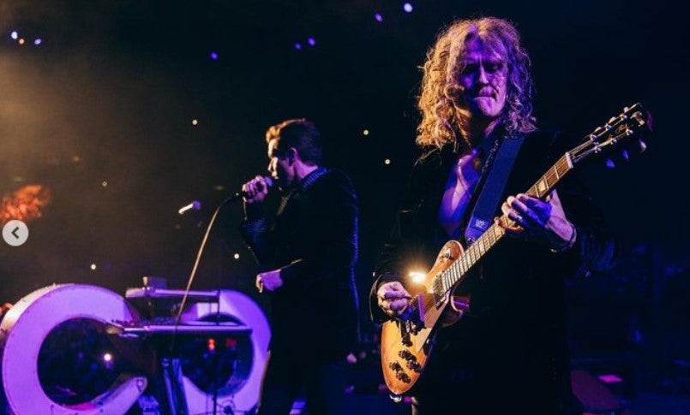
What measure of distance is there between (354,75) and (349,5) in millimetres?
1445

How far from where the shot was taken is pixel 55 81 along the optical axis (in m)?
8.38

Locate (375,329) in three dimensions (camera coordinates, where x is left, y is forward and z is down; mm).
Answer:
(-375, 7758, 1533)

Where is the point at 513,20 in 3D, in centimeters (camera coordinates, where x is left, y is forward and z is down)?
(-185, 684, -206)

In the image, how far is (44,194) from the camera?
957 centimetres

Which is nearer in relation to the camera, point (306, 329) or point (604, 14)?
point (306, 329)

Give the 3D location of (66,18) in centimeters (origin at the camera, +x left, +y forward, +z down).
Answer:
(339, 755, -231)

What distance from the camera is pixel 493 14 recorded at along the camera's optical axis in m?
6.82

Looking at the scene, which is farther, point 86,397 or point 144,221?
point 144,221

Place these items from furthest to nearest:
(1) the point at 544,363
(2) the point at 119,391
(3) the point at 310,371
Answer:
1. (2) the point at 119,391
2. (3) the point at 310,371
3. (1) the point at 544,363

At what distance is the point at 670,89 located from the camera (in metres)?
7.96

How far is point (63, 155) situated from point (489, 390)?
8.97m

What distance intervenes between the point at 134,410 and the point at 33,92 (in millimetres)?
4939

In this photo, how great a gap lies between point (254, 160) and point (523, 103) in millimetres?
7740

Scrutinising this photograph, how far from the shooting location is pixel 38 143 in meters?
9.20

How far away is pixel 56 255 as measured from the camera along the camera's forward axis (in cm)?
955

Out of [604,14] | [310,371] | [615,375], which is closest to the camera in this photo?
[310,371]

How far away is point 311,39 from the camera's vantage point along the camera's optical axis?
8.13 m

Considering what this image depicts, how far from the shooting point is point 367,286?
9250 millimetres

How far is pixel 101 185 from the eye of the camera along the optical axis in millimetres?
9625

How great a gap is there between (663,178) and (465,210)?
8.12m

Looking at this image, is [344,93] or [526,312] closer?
[526,312]

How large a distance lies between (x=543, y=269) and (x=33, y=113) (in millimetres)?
8644
